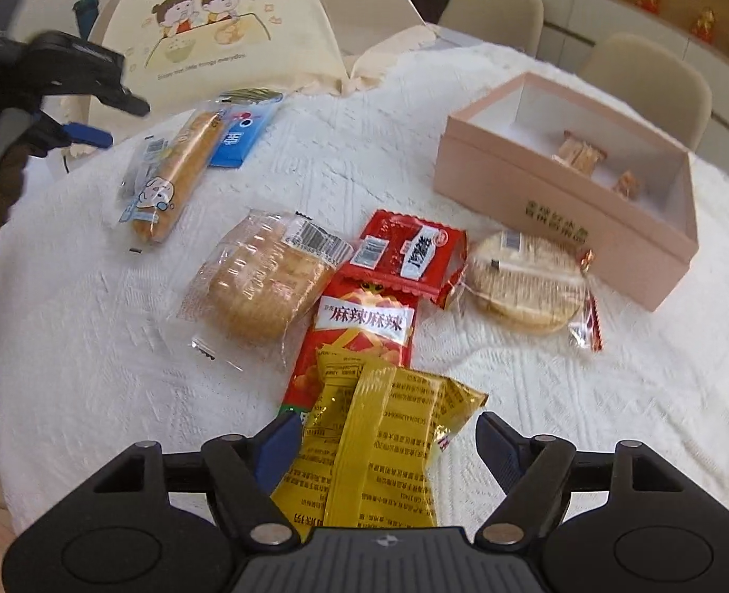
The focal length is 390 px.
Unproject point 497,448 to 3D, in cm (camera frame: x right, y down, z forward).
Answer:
(3.9, 4.5, 10.5)

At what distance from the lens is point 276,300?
0.658 ft

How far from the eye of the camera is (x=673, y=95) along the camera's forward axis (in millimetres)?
648

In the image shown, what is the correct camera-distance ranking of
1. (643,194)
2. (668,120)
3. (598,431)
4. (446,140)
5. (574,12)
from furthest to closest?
(574,12), (668,120), (643,194), (446,140), (598,431)

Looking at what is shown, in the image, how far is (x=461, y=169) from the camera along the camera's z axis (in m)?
0.27

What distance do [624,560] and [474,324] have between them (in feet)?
0.62

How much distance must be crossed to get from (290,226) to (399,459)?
0.490ft

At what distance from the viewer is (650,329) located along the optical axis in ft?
0.73

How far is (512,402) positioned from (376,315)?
88 mm

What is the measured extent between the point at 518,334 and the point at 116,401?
0.789 feet

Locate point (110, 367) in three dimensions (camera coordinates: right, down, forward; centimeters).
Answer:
(-15.7, 4.0, 20.2)

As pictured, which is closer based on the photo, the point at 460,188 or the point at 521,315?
the point at 521,315

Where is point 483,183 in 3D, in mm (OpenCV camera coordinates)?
(85, -83, 270)

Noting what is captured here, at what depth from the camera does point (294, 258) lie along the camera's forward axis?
0.708ft

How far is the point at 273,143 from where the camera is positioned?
0.35 meters

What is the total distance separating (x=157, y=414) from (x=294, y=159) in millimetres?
242

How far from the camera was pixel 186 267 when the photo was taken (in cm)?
25.2

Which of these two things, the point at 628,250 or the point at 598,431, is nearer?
the point at 598,431

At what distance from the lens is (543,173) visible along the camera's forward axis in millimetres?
234

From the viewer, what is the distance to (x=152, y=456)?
0.07 m

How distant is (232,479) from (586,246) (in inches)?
10.34

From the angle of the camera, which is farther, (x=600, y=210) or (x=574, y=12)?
(x=574, y=12)

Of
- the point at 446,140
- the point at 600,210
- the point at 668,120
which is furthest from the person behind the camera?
the point at 668,120
